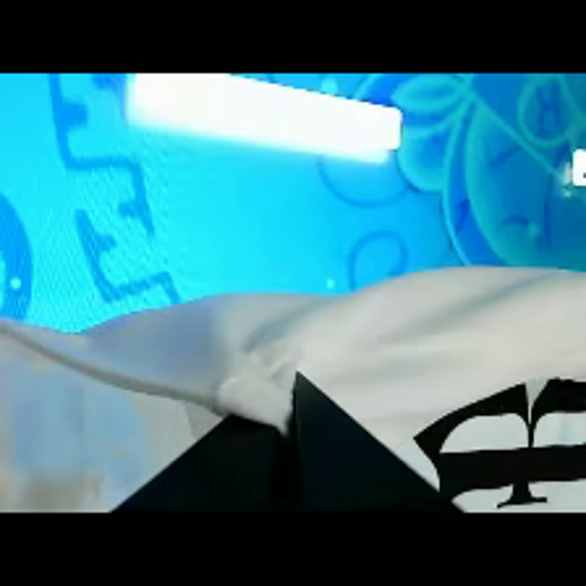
How far is point (37, 221) from me, looking through this camera? (Unit: inches) Tell me briefly. Along the camera's viewing axis, point (37, 221) is 10.6 inches out.
How much farther into the scene does point (566, 150) lie than point (22, 105)? (Unit: inches) Answer in a sentence. The distance from the camera to point (566, 150) exceeds that to point (22, 105) by 4.3 inches.
Tell me which of point (213, 289) and point (466, 150) sits nearer to the lens. Answer in a sentence. In this photo, of point (213, 289) and point (466, 150), the one closer to the camera is point (213, 289).
What's the camera depth reading for point (43, 179)? (Unit: inches) Tell me briefly. Point (43, 179) is at a depth of 10.6 inches.
Find the real distance, not the image one, between point (43, 179) and point (566, 150). (Unit: inches) Tell me briefly. Straight-line distance, point (43, 179) to point (566, 150): 11.6 inches.
Report the depth value at point (134, 249). (Unit: inches) Tell me briefly. Along the camera's viewing axis, point (134, 249) is 11.2 inches out.
What is the distance between point (22, 105) and point (134, 249), measured point to point? (Unit: inches) Answer in a sentence. The vector from point (22, 105) to point (134, 249) has a length of 3.0 inches.
Say how far point (213, 289) is from point (466, 150). (Unit: inches) Tell me briefly. The estimated distance from point (466, 150) to point (213, 289) is 6.5 inches.
